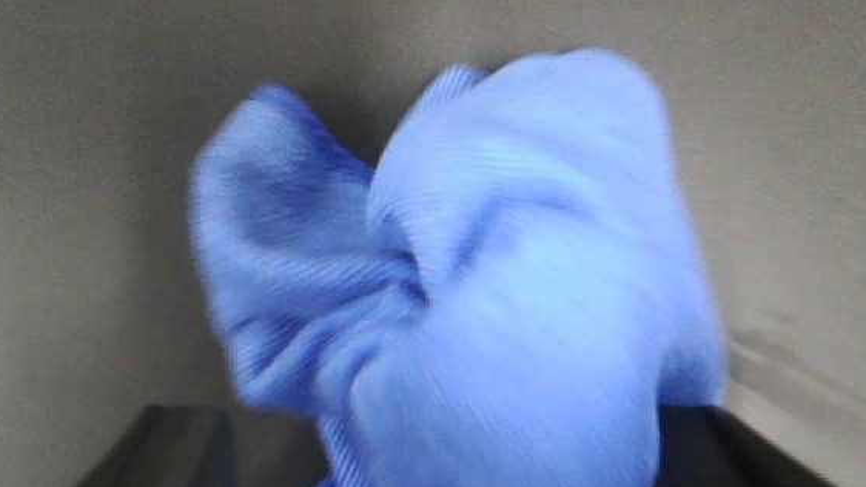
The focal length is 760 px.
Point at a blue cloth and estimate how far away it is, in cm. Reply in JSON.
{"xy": [484, 307], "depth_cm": 10.6}
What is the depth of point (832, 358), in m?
0.17
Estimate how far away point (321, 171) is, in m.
0.15
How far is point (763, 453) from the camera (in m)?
0.09
